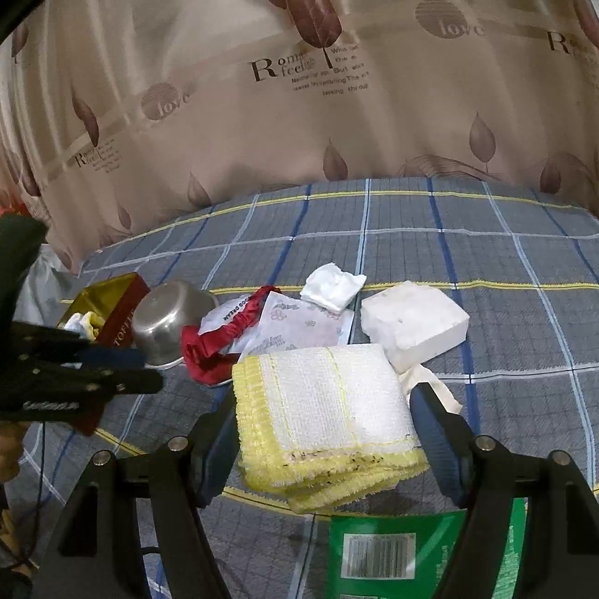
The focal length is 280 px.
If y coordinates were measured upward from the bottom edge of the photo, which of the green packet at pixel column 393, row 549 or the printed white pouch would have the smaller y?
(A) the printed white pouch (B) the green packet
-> B
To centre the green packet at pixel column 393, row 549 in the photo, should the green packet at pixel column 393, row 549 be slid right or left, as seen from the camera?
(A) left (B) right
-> A
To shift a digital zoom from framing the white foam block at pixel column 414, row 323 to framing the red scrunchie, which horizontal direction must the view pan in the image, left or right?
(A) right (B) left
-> B
